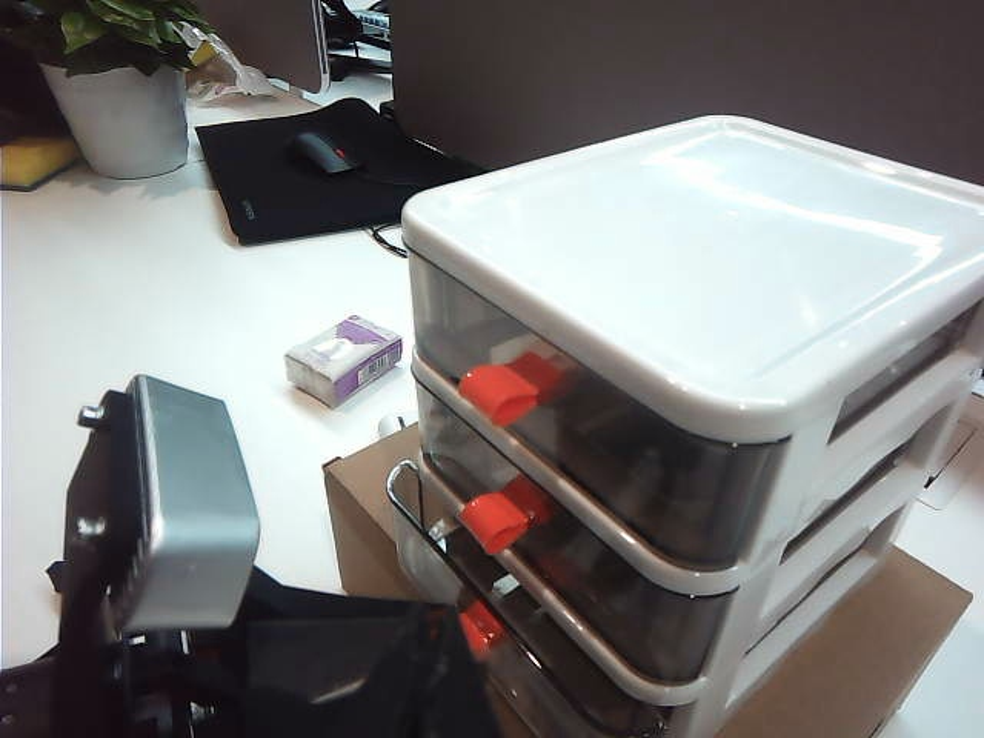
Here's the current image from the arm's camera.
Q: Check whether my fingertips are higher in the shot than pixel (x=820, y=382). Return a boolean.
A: False
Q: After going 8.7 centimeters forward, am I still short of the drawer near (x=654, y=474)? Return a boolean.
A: False
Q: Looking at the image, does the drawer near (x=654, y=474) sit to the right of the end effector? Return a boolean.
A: True
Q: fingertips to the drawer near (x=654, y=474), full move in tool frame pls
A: 4.4 centimeters to the right, then 2.7 centimeters down, then 6.7 centimeters forward
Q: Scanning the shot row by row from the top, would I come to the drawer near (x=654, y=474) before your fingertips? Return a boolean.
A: True
